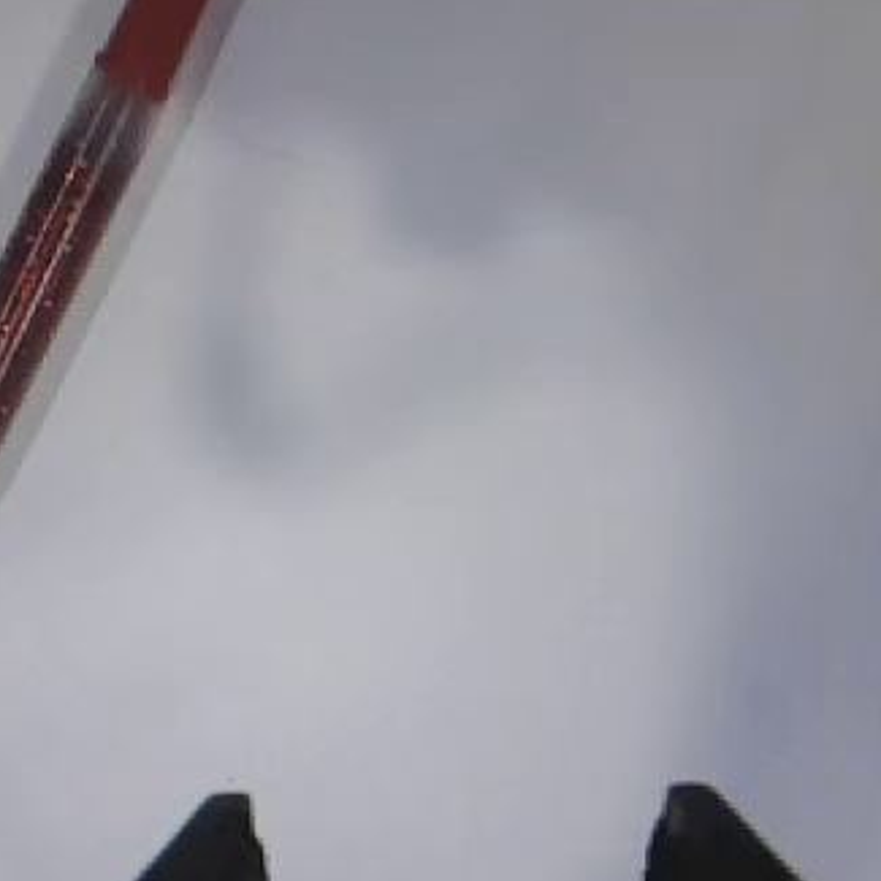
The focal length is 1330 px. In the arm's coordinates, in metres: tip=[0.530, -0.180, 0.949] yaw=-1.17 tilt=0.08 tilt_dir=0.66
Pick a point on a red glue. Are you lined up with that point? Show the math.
Red glue: at (36, 285)
Where the gripper would land: (449, 412)
Gap right in the picture ≈ -0.076 m
Gap up in the picture ≈ 0.025 m
Picture right, in the arm's axes = (cos(yaw), sin(yaw)) = (cos(-1.17), sin(-1.17)) = (0.390, -0.921)
Picture up, in the arm's axes = (-sin(yaw), cos(yaw)) = (0.921, 0.390)
Move = gap right × picture right + gap up × picture up = -0.076 × (0.390, -0.921) + 0.025 × (0.921, 0.390) = (-0.007, 0.080) m
New position = tip + move = (0.530, -0.180) + (-0.007, 0.080) = (0.523, -0.100) m
Distance to move = √((-0.007)² + 0.080²) = 0.080 m
Lined up (within 0.02 m)? 0.080 ≥ 0.02, so no
